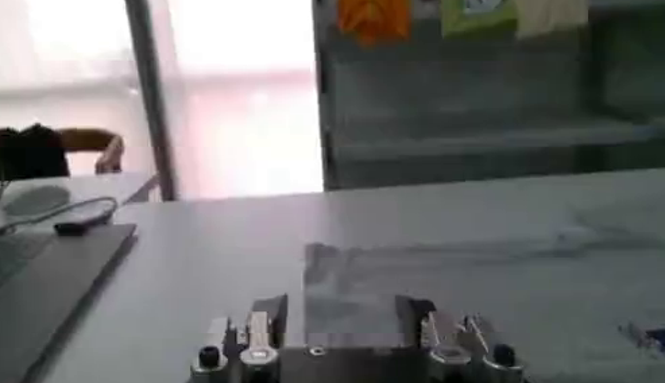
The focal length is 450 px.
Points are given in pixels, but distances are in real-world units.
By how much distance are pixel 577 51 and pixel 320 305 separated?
5.074 ft

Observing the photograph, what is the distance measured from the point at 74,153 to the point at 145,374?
5.625 feet

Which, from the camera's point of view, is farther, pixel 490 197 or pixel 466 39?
pixel 466 39

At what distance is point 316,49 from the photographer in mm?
1526

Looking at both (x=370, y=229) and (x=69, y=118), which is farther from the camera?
(x=69, y=118)

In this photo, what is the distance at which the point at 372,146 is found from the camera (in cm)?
125.4

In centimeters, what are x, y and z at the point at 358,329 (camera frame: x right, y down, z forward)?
(2.1, 11.7, 37.7)

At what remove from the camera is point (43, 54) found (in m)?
1.752

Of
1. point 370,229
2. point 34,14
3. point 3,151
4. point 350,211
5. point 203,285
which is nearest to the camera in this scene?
point 203,285

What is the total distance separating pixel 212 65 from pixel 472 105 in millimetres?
1003

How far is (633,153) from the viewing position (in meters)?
1.393

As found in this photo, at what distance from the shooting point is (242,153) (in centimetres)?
184.9

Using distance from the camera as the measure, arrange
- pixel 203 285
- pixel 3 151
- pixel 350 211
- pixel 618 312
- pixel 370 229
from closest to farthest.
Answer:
1. pixel 618 312
2. pixel 203 285
3. pixel 370 229
4. pixel 350 211
5. pixel 3 151

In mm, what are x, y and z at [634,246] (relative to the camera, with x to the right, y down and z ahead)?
(330, 60, 495)

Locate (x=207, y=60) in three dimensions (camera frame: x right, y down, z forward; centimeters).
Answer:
(-49.6, -51.8, 174.4)

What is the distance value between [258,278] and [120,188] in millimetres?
467

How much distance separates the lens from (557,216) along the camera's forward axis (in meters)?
0.581

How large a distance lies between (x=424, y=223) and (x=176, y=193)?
1.550m

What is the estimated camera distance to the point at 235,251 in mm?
533

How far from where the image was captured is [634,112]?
1372 mm

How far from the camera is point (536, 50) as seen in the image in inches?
61.31

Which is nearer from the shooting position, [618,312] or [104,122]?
[618,312]

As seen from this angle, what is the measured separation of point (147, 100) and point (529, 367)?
1775 millimetres
